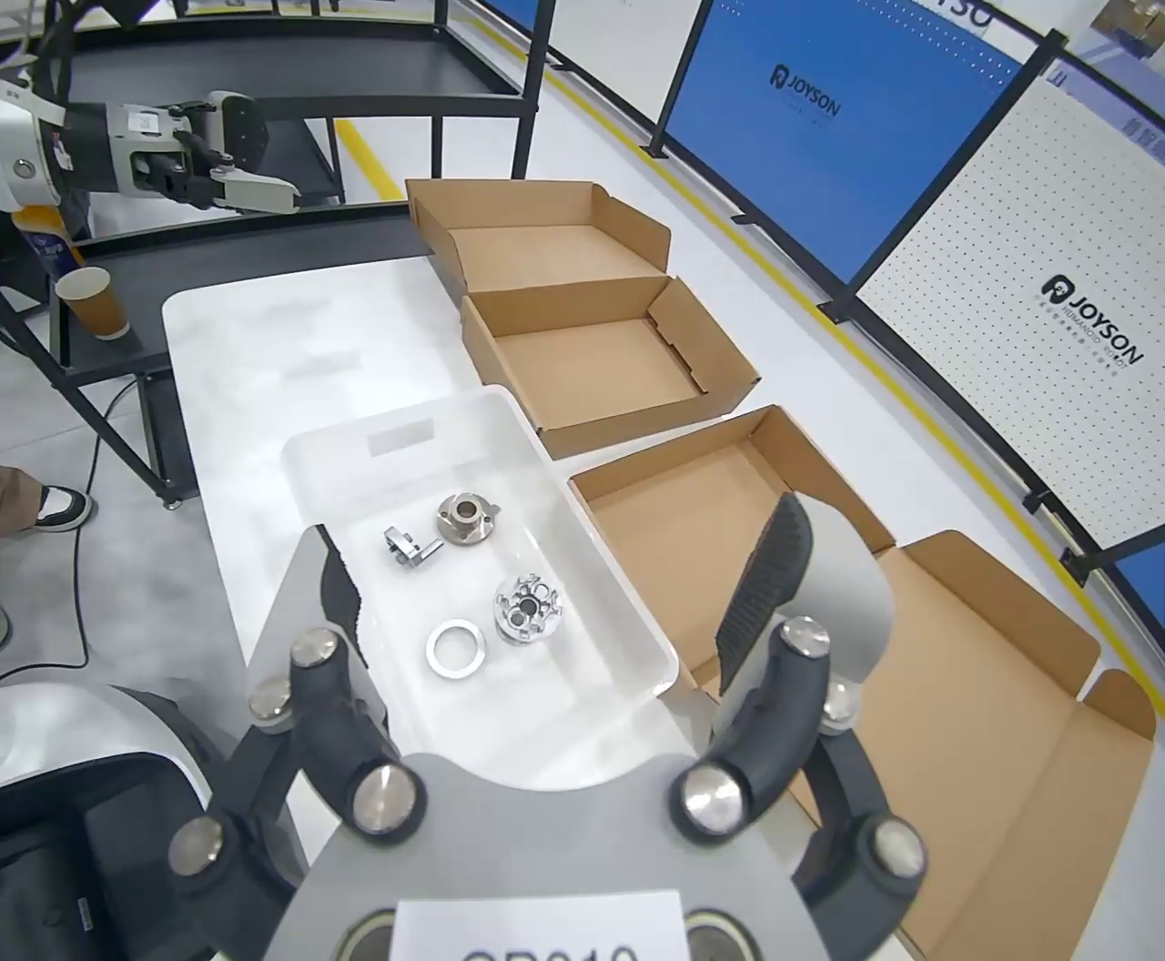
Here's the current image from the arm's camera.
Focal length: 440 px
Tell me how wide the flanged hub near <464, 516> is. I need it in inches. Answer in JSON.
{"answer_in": 2.1}

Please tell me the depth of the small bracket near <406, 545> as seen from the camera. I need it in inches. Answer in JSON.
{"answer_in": 15.2}

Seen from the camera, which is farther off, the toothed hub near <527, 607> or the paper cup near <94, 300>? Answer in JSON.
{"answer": "paper cup"}

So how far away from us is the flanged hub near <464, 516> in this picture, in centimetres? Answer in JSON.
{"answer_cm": 42.5}

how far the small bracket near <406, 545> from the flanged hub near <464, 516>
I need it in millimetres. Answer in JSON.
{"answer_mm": 61}

